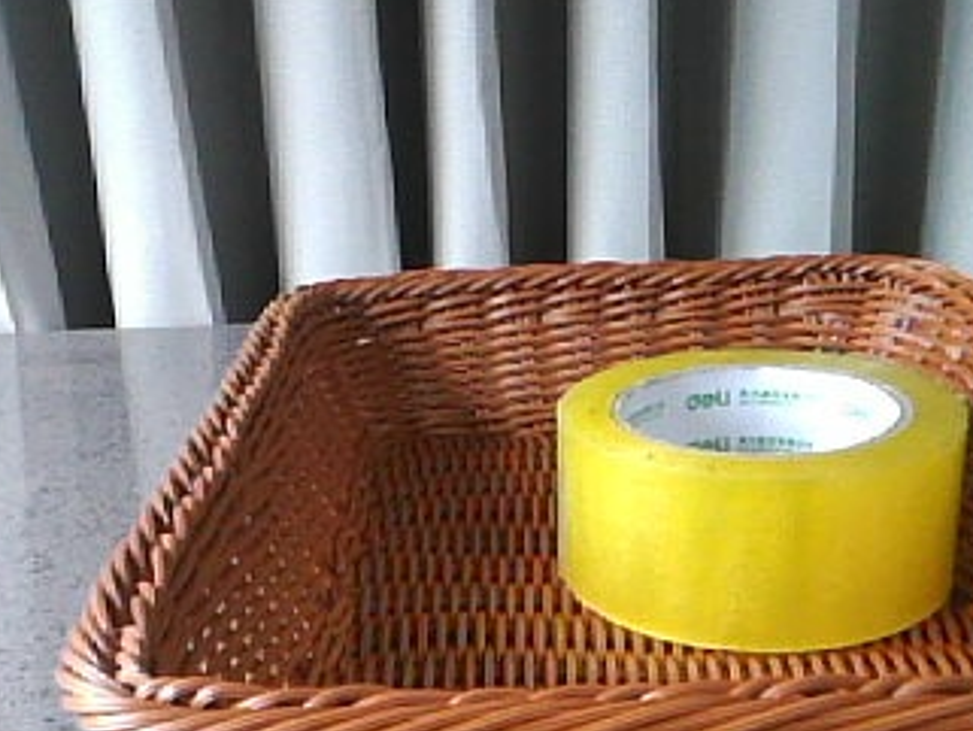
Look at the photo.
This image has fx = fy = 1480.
**teleop here, will the tape located at (759, 498) fit between the pads at 19 centimeters open? (yes/no)**
Yes

**What distance is the tape located at (759, 498) from the camera at? (Unit: centimeters)**
The range from the camera to the tape located at (759, 498) is 36.1 centimeters.

**Find the depth of the brown wicker basket located at (334, 635). (Unit: centimeters)**
The z-distance from the camera to the brown wicker basket located at (334, 635) is 40.0 centimeters.

